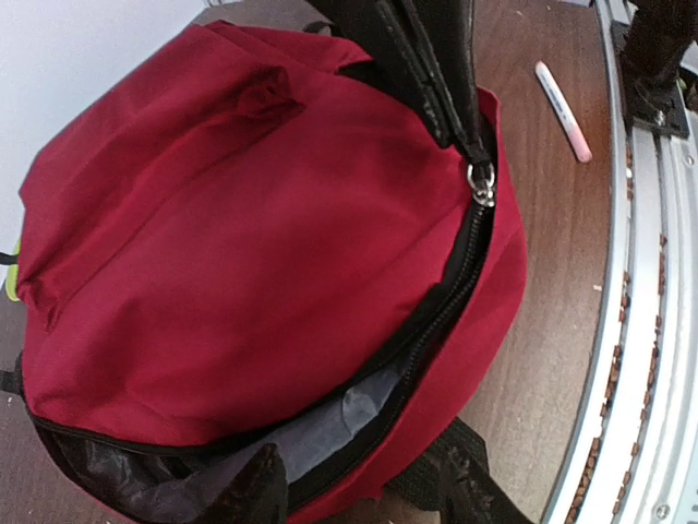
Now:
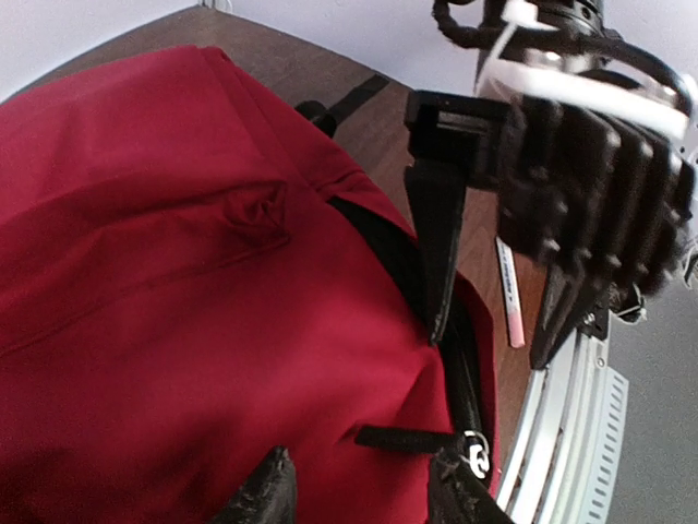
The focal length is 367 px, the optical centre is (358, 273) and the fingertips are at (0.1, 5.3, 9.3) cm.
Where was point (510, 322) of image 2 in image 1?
[572, 139]
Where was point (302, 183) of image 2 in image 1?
[309, 70]
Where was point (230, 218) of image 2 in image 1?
[249, 111]
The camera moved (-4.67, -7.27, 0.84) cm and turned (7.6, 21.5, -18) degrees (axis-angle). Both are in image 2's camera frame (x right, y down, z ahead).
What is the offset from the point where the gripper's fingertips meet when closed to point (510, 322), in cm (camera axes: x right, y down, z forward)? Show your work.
Same point in image 1: (572, 139)
Lens distortion: too large to triangulate
Estimated depth ≈ 30.5 cm
Right of the camera ≈ 13.5 cm
Down from the camera ≈ 4.4 cm
Offset = (right, down, depth) - fingertips = (13.5, 4.4, 30.5) - (0.1, 5.3, 9.3) = (13.4, -0.9, 21.2) cm
If I closed now, would that point be between the fingertips? no
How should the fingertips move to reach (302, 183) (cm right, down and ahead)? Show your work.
Same point in image 1: (309, 70)
Lens distortion: too large to triangulate
Estimated depth ≈ 20.4 cm
Right of the camera = (x - centre x) · depth / focal length = (302 - 358) · 20.4 / 367 = -3.1 cm
Down from the camera = (y - centre y) · depth / focal length = (183 - 273) · 20.4 / 367 = -5.0 cm
Offset = (right, down, depth) - fingertips = (-3.1, -5.0, 20.4) - (0.1, 5.3, 9.3) = (-3.2, -10.3, 11.1) cm
If I closed now, would that point be between the fingertips? no
